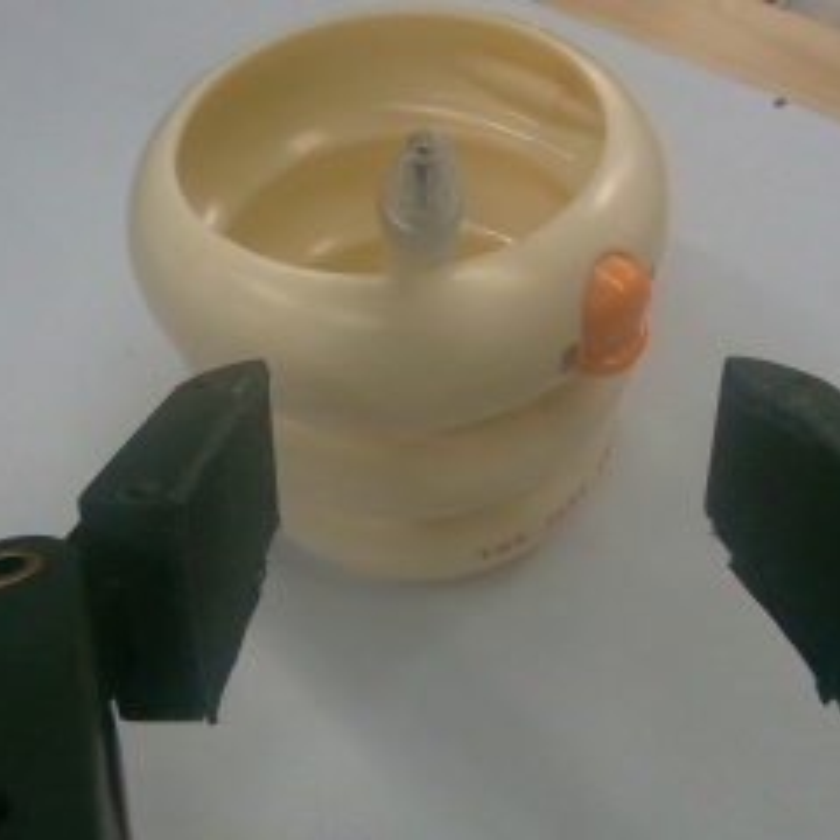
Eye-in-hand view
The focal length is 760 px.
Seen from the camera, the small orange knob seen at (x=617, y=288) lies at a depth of 12.4 cm.
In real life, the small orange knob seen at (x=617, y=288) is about 2.0 cm long.
